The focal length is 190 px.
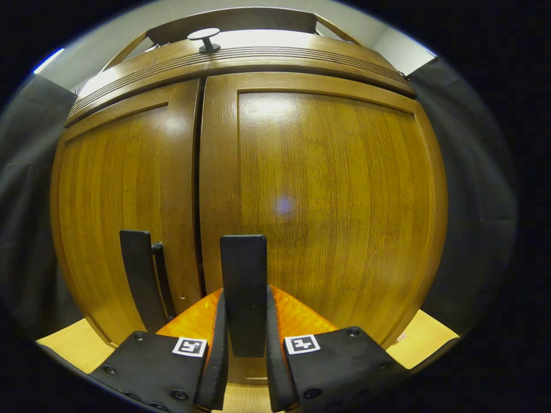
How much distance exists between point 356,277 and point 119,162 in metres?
0.279

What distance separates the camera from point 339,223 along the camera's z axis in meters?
0.155

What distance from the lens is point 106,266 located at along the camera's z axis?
0.131 meters

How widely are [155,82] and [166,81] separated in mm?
15

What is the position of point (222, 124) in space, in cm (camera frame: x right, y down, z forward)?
(-4.4, -8.4, 14.5)

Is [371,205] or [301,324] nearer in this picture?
[301,324]

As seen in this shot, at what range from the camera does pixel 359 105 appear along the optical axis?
15.1cm

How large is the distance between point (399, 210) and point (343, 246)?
0.248ft

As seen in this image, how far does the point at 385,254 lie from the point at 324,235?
0.253ft

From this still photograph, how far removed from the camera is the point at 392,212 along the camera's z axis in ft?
0.520

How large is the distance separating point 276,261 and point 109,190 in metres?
0.191

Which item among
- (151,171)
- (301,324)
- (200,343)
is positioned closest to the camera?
(200,343)

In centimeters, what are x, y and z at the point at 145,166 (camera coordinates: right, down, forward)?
(-12.1, -4.6, 13.8)

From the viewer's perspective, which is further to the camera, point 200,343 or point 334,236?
point 334,236

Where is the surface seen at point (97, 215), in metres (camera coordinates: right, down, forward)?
(-0.197, 0.011, 0.132)

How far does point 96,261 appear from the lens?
129 millimetres

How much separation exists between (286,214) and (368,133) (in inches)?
4.84

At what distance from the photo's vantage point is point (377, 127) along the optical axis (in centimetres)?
15.3

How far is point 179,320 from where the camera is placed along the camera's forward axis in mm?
78

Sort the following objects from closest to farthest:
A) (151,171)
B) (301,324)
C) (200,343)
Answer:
(200,343)
(301,324)
(151,171)

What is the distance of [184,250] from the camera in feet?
0.464

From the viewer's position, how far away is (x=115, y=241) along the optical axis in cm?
13.3

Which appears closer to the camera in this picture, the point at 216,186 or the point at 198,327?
the point at 198,327
